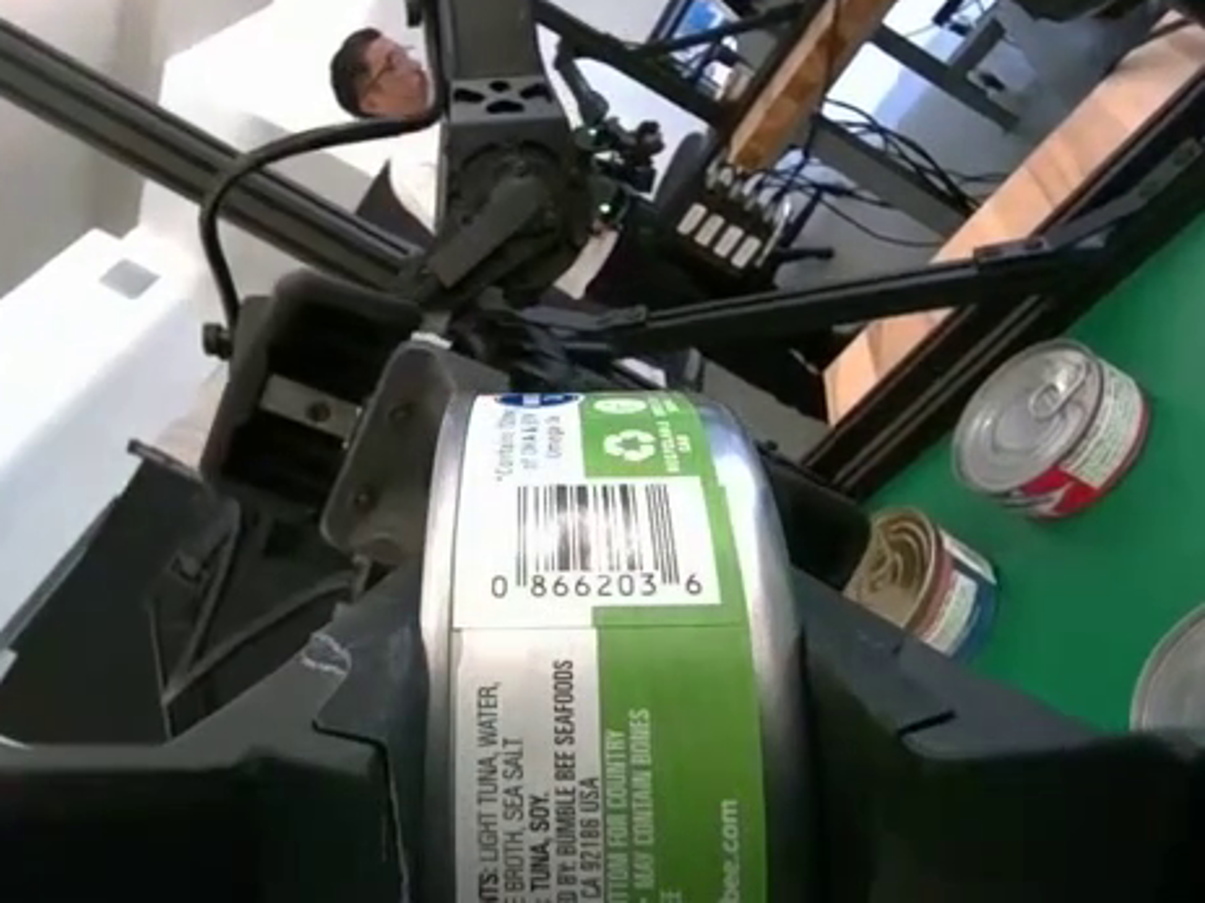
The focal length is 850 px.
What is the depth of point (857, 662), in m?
0.071
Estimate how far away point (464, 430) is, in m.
0.094
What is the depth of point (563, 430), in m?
0.093
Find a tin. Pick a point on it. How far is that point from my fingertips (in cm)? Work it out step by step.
Where the fingertips would meet: pixel (601, 570), depth ≈ 10.9 cm
Tin: pixel (1052, 430), depth ≈ 38.7 cm
Forward = object depth − fingertip depth = 38.7 − 10.9 = 27.8 cm
Right of the fingertips ≈ 23.6 cm
Down from the fingertips ≈ -1.6 cm
Straight-line distance = √(forward² + right² + down²) = √(27.8² + 23.6² + (-1.6)²) = 36.5 cm
